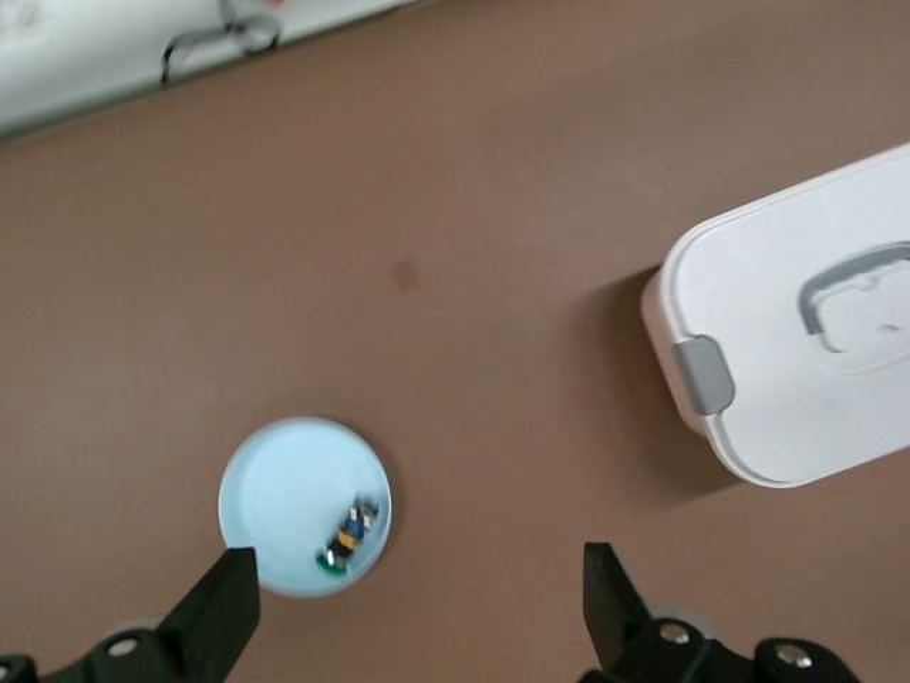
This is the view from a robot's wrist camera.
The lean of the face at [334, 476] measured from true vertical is 89°.
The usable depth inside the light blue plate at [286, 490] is 0.7 inches.
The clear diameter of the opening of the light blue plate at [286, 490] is 6.9 inches.
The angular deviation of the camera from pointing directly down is 1°.
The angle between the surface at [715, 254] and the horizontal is 0°.
